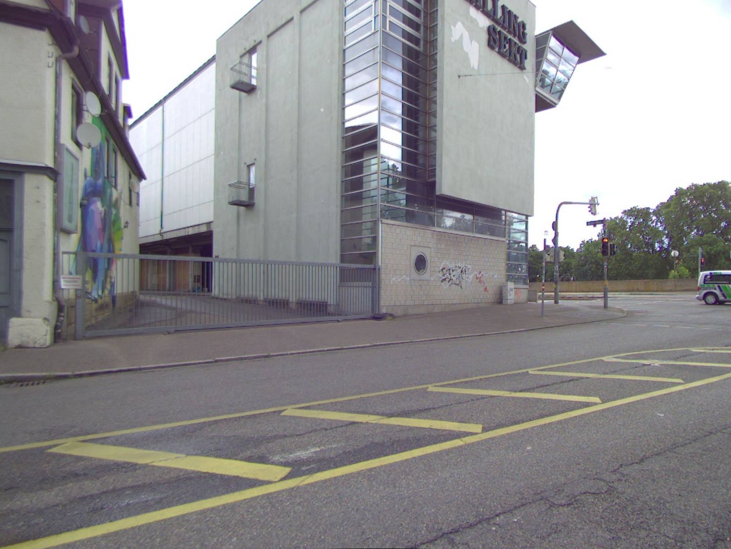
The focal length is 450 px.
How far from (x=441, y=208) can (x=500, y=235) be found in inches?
233

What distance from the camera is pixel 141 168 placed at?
34.7 m

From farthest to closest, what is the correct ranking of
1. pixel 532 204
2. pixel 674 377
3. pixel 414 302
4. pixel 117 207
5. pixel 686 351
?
pixel 117 207
pixel 532 204
pixel 414 302
pixel 686 351
pixel 674 377

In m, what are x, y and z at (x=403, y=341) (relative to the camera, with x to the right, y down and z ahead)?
(0.90, 1.55, 10.69)

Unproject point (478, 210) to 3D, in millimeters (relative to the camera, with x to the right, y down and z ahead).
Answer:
(6021, -3249, 23743)

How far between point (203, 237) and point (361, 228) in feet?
36.5

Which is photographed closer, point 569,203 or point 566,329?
point 566,329

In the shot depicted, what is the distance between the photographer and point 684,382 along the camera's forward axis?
6.22m

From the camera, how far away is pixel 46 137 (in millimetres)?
15148

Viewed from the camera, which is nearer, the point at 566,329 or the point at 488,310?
the point at 566,329

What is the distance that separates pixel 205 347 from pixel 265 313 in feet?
23.8

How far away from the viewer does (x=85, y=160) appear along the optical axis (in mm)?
21701

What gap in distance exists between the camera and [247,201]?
21.7 meters

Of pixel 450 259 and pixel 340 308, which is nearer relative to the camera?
pixel 340 308

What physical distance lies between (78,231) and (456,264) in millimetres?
17132

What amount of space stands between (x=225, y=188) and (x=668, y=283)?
2424 centimetres

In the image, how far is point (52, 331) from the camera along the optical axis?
10.5 metres

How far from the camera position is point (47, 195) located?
48.6 ft

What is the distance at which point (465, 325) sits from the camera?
14152 mm

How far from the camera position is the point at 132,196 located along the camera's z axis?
3579cm

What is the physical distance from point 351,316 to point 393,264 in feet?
12.3

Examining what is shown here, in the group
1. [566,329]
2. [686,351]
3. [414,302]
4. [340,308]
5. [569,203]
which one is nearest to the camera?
[686,351]

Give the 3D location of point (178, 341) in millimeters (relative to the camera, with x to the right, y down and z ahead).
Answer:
(-4041, 1402, 9859)
